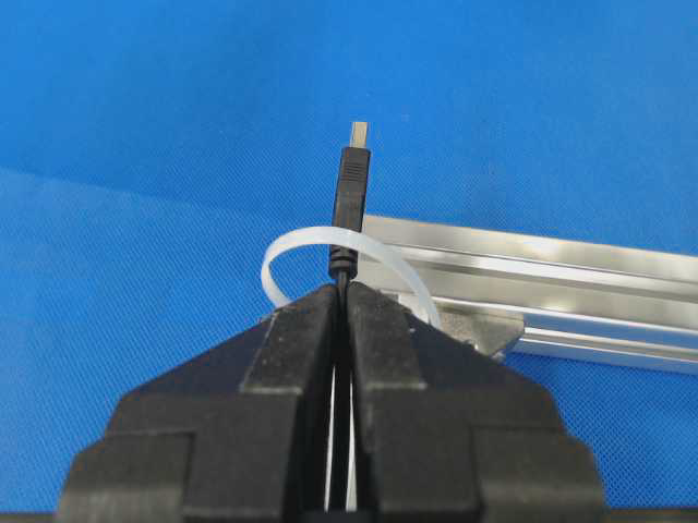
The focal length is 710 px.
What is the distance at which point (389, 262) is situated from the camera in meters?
0.169

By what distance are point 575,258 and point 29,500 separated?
17.2cm

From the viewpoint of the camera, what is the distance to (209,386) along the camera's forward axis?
8.5cm

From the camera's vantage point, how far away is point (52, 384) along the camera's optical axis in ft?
0.714

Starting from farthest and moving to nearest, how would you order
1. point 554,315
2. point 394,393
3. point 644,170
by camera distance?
1. point 644,170
2. point 554,315
3. point 394,393

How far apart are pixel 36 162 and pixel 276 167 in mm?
89

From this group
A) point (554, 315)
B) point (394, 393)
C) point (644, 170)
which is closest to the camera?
point (394, 393)

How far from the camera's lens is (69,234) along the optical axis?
0.808 feet

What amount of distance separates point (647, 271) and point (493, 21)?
14.5 centimetres

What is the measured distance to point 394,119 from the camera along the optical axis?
27.4 centimetres

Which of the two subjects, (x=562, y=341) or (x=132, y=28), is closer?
(x=562, y=341)

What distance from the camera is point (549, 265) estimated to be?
211mm

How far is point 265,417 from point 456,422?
21mm

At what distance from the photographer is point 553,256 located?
21.1 cm

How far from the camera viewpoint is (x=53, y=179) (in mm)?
259

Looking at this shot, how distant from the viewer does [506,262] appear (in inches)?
8.32

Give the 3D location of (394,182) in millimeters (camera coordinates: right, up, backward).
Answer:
(18, 32, -258)

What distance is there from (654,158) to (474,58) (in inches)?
3.22

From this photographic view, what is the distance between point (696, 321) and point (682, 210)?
6.6cm

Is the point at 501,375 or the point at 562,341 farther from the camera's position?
the point at 562,341

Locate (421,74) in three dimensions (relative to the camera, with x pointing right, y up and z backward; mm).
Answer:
(31, 80, -287)

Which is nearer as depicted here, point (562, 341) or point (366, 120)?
point (562, 341)

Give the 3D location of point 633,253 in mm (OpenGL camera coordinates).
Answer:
(86, 5, -212)
